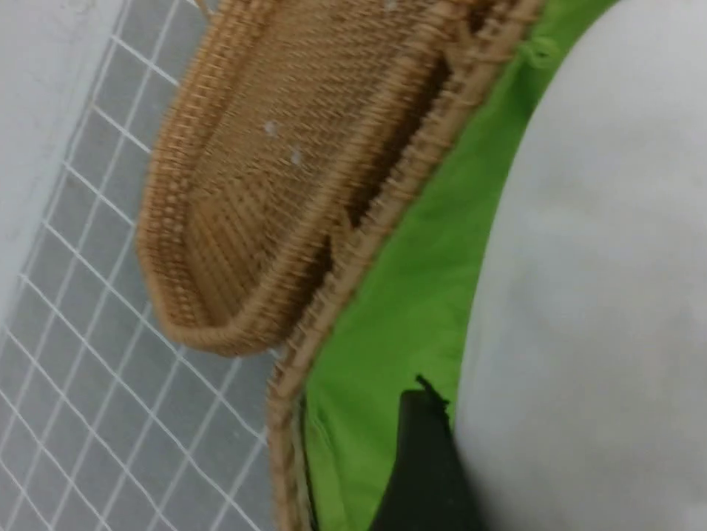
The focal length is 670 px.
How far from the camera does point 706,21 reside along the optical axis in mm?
82

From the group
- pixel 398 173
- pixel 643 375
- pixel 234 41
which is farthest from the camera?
pixel 234 41

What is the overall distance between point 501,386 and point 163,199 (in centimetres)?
34.7

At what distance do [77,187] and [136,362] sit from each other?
0.14 m

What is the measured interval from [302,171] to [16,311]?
30.3 centimetres

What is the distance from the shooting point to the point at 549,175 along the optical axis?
9.1 cm

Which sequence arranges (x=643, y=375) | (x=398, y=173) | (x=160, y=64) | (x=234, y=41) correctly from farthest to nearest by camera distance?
1. (x=160, y=64)
2. (x=234, y=41)
3. (x=398, y=173)
4. (x=643, y=375)

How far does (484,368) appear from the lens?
0.10 m

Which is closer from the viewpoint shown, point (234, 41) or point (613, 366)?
point (613, 366)

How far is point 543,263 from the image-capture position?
89 millimetres

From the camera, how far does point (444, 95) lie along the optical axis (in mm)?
196

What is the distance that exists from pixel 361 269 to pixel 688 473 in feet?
0.48

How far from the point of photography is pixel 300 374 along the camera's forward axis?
228 millimetres

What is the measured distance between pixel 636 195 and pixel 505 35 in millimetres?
123

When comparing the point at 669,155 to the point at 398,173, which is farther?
the point at 398,173

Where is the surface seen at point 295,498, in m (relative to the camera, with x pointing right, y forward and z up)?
(-0.020, 0.224, -0.079)

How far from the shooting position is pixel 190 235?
41.1cm

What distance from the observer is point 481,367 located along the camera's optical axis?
97mm

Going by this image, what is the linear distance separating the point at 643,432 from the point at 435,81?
164mm

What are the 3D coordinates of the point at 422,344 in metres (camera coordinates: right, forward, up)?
(0.027, 0.266, -0.031)

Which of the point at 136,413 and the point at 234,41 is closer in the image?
the point at 234,41

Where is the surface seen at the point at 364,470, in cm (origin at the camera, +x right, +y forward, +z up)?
(0.4, 23.5, -7.2)

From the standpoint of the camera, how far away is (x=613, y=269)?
3.24 inches
